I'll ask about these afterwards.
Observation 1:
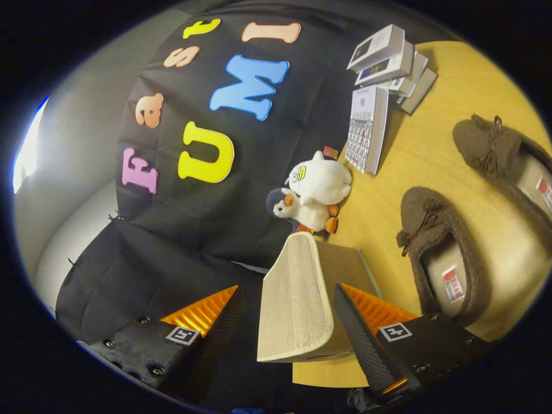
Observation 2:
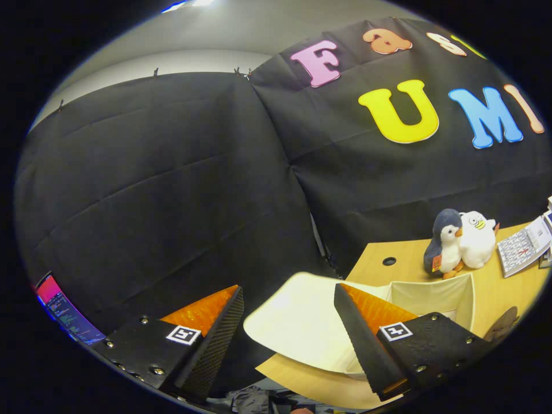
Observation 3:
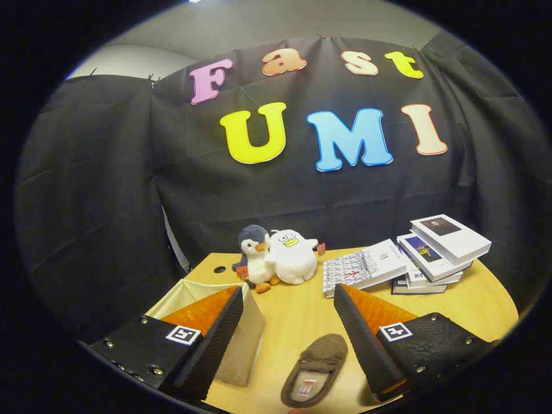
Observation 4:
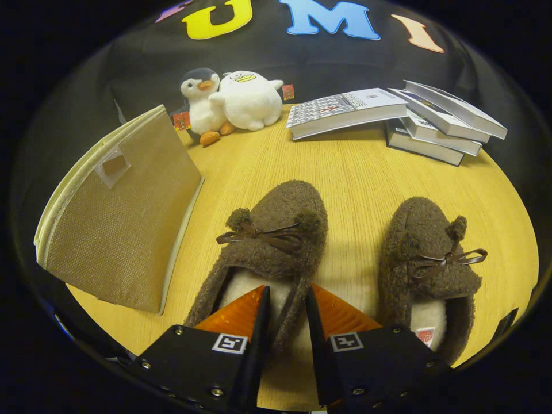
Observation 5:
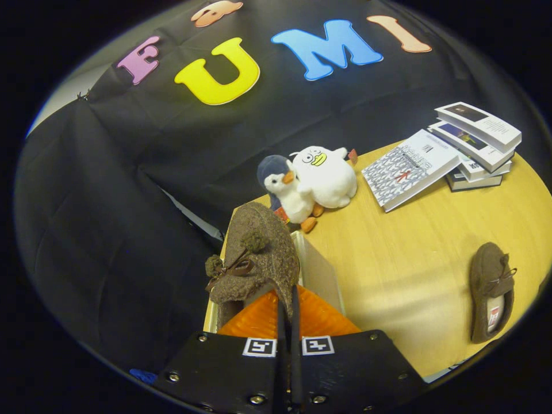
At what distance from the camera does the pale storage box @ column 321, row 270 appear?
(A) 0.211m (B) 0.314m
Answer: (B) 0.314m
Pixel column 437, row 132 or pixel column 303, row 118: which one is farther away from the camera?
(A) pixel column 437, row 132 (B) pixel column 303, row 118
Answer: (B) pixel column 303, row 118
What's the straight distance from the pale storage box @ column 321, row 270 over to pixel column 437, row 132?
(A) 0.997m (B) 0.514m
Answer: (B) 0.514m
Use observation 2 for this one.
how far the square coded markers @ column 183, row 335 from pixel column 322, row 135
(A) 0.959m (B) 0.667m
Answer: (A) 0.959m
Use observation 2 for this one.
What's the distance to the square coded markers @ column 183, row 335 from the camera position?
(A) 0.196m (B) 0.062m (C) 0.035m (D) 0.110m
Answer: (B) 0.062m
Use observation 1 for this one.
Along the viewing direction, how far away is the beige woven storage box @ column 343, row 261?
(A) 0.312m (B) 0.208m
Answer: (A) 0.312m
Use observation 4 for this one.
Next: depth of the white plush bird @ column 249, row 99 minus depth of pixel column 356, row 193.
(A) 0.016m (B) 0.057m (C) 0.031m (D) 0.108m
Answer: (D) 0.108m
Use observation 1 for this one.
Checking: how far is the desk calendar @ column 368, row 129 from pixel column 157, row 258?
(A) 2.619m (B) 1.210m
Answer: (B) 1.210m
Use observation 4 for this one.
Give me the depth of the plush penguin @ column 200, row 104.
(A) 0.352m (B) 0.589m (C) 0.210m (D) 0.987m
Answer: (A) 0.352m
